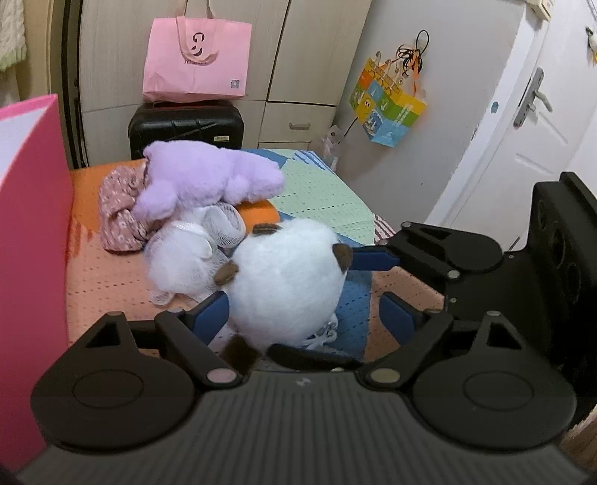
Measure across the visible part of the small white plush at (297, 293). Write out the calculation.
Actual size ≈ 6.7 cm
Endpoints: (240, 244), (330, 321)
Apparent size = sqrt((330 - 240)^2 + (321 - 244)^2) = 118 px
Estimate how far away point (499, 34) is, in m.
0.446
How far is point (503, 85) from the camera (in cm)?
50.7
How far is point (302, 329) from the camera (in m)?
0.143
